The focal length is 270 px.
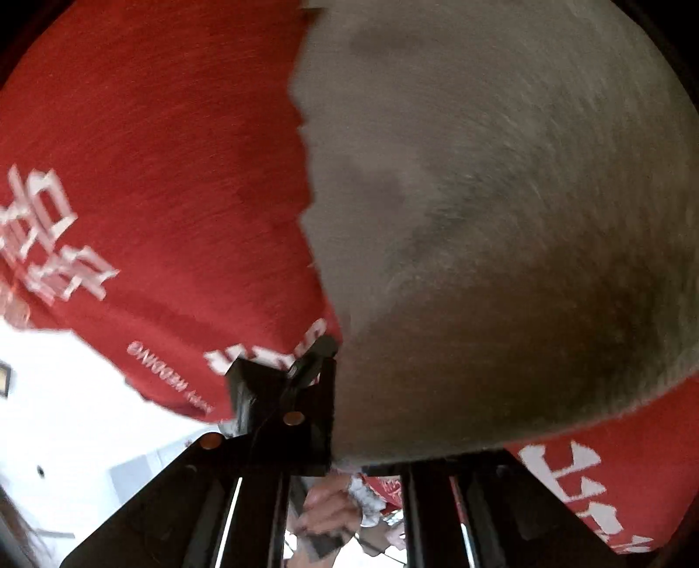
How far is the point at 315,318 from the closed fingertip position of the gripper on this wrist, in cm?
39.2

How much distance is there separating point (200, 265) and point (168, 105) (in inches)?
7.71

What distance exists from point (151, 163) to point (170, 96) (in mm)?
65

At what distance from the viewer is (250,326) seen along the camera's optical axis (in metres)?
0.440

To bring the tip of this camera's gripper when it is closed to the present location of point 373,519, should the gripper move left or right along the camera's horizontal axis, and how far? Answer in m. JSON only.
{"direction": "right", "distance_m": 0.114}

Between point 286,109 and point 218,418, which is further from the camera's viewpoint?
point 218,418

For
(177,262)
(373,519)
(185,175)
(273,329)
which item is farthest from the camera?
(373,519)

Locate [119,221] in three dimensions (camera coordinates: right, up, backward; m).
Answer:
(-0.241, 0.080, -0.207)

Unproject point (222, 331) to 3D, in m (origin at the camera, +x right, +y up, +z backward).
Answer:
(-0.215, -0.062, -0.442)

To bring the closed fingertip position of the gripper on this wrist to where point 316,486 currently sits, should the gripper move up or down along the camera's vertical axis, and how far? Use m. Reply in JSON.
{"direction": "down", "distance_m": 0.150}

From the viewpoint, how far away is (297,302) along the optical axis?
0.448 meters

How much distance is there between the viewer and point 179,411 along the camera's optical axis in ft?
2.246

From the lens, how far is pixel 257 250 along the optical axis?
318 mm

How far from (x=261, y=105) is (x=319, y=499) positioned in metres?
0.373

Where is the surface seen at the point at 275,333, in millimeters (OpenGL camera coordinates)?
(-123, -67, -477)

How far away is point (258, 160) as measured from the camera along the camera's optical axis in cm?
23.1

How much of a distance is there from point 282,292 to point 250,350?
0.586 ft

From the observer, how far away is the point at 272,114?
20.1 cm

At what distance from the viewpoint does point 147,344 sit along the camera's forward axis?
1.350ft

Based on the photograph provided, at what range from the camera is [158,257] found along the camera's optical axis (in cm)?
26.6

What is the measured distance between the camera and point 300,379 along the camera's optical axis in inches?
8.62

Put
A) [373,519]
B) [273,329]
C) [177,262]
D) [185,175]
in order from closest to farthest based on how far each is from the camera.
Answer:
[185,175], [177,262], [273,329], [373,519]

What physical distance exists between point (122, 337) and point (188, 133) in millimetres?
401

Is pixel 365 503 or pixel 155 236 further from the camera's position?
pixel 365 503

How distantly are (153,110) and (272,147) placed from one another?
0.126 meters

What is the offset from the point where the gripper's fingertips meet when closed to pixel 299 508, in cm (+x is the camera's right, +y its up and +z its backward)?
(-4.7, -18.0, -8.1)

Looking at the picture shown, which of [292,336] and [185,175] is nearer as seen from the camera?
[185,175]
